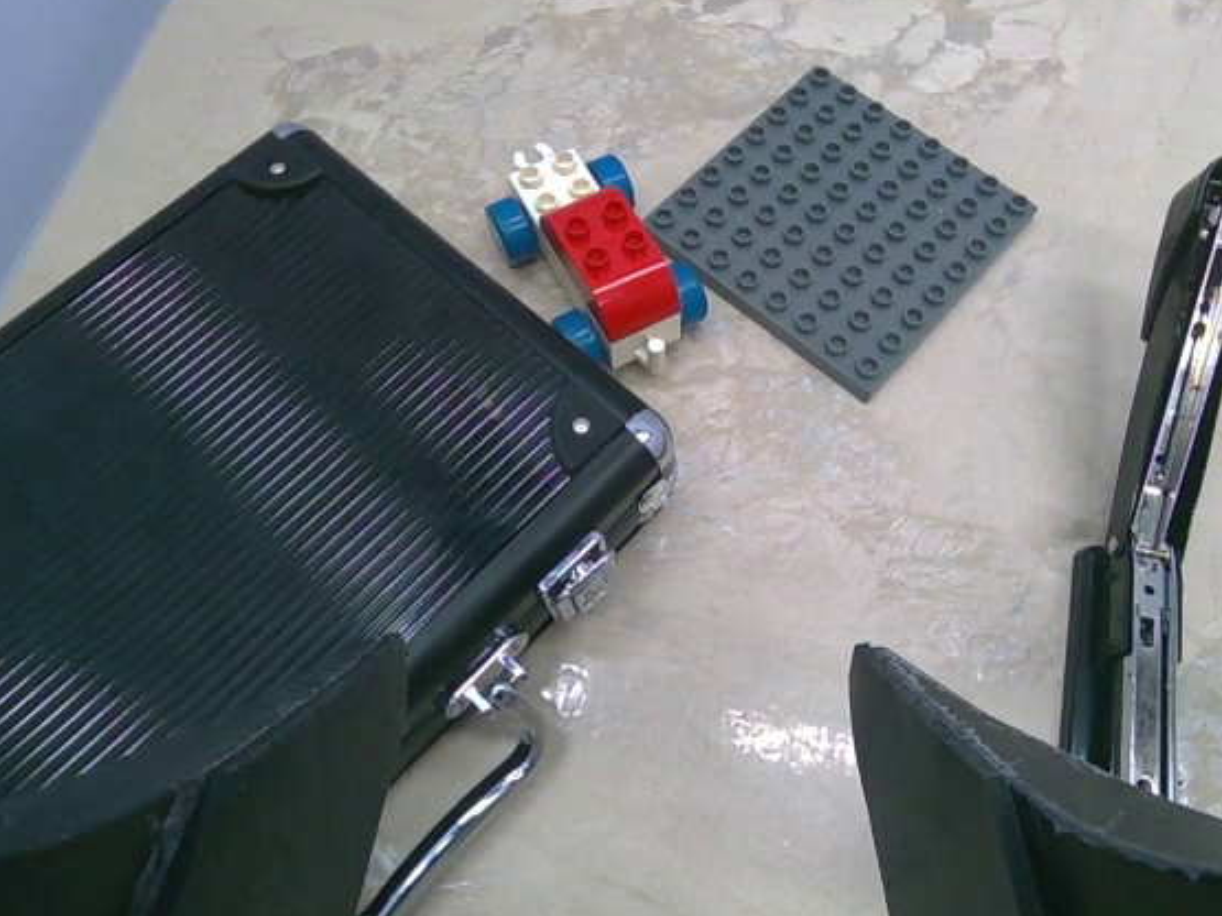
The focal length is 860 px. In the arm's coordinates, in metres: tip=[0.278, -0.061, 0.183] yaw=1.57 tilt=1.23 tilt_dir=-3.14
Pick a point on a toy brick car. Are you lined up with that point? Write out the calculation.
Toy brick car: pixel (569, 212)
Spot straight below the gripper: (649, 771)
Offset right in the image ~ -0.032 m
Offset up in the image ~ 0.204 m
Image right, in the arm's axes = (cos(yaw), sin(yaw)) = (cos(1.57), sin(1.57)) = (0.001, 1.000)
Image up, in the arm's axes = (-sin(yaw), cos(yaw)) = (-1.000, 0.001)
Move = offset right * image right + offset up * image up = -0.032 * (0.001, 1.000) + 0.204 * (-1.000, 0.001) = (-0.204, -0.032) m
Target = tip + move = (0.278, -0.061) + (-0.204, -0.032) = (0.074, -0.093) m
Length of the move = sqrt((-0.204)**2 + (-0.032)**2) = 0.206 m
Lined up (within 0.02 m)? 0.206 >= 0.02, so no
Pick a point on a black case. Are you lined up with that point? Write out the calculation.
Black case: pixel (280, 439)
Spot straight below the gripper: (649, 771)
Offset right in the image ~ -0.121 m
Offset up in the image ~ 0.098 m
Image right, in the arm's axes = (cos(yaw), sin(yaw)) = (cos(1.57), sin(1.57)) = (0.001, 1.000)
Image up, in the arm's axes = (-sin(yaw), cos(yaw)) = (-1.000, 0.001)
Move = offset right * image right + offset up * image up = -0.121 * (0.001, 1.000) + 0.098 * (-1.000, 0.001) = (-0.098, -0.121) m
Target = tip + move = (0.278, -0.061) + (-0.098, -0.121) = (0.180, -0.182) m
Length of the move = sqrt((-0.098)**2 + (-0.121)**2) = 0.156 m
Lined up (within 0.02 m)? 0.156 >= 0.02, so no
